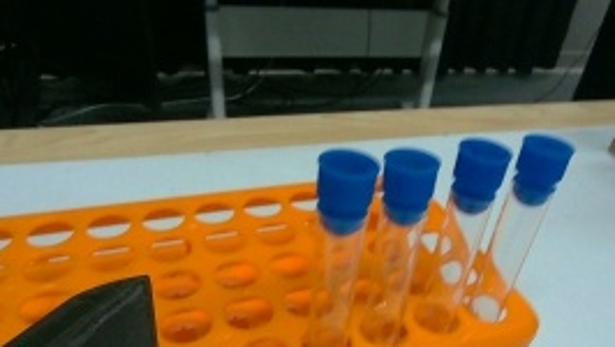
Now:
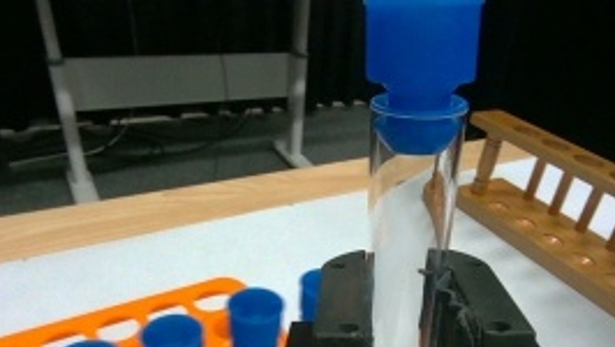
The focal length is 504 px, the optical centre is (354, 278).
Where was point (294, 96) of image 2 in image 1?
[429, 56]
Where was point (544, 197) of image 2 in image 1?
out of view
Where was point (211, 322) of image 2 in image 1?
hidden
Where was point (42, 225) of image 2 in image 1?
[217, 131]
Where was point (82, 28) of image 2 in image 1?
out of view
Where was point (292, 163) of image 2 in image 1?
hidden
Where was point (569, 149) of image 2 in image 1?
out of view
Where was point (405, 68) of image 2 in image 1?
moved
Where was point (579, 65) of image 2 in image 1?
out of view
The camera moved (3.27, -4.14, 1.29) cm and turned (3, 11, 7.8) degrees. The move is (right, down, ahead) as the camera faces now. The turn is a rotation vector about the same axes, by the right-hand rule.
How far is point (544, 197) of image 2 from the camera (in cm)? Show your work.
Same point in image 1: out of view, so can't triangulate
Depth by eye ~ 50.4 cm
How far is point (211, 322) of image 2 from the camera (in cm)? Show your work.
Same point in image 1: hidden, so can't triangulate
Depth by eye ~ 23.6 cm
